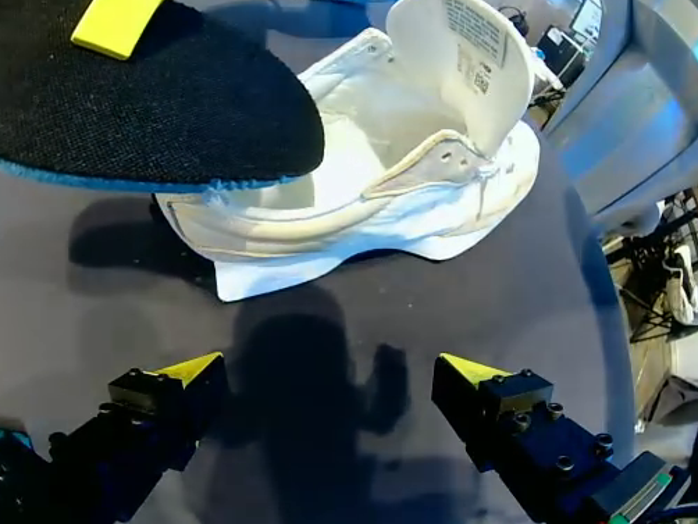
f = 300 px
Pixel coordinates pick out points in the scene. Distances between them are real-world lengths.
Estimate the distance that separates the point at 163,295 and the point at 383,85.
Approximately 0.195 m.
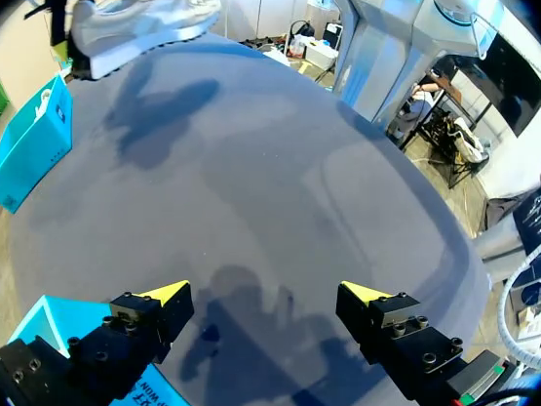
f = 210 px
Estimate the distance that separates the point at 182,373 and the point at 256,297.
Approximately 0.159 m.
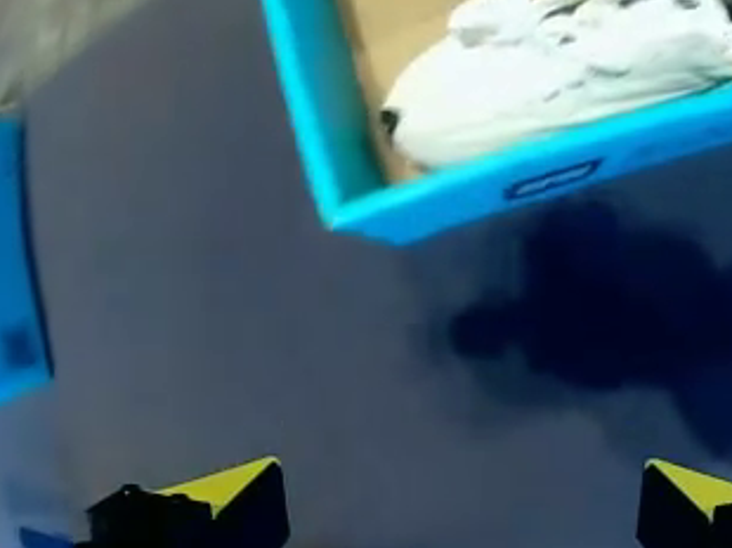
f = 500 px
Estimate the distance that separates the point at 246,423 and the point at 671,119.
Approximately 0.361 m.
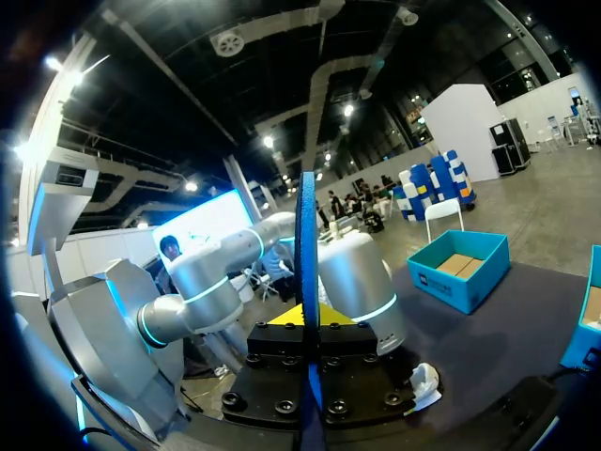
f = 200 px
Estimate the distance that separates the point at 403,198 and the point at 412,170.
Approximately 0.791 m.
